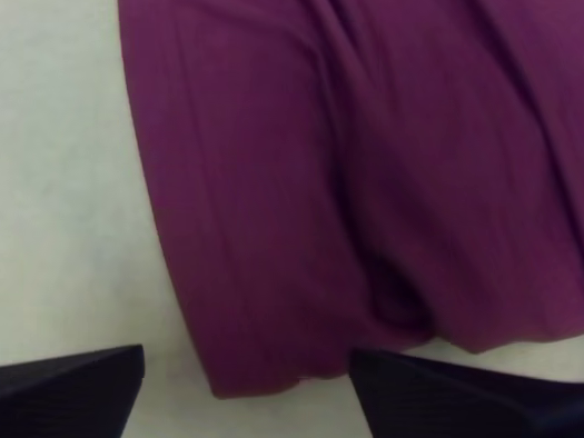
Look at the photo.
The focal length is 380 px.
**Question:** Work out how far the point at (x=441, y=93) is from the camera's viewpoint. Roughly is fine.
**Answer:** Looks like 15 cm.

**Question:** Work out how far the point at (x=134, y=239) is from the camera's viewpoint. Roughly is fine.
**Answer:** Looks like 13 cm.

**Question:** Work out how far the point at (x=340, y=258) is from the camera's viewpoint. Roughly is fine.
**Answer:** Looks like 13 cm.

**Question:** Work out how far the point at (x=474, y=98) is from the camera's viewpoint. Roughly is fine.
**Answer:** Looks like 15 cm.

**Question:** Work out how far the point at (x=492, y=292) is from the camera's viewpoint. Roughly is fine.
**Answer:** Looks like 13 cm.

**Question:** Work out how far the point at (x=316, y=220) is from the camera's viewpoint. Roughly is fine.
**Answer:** Looks like 13 cm.

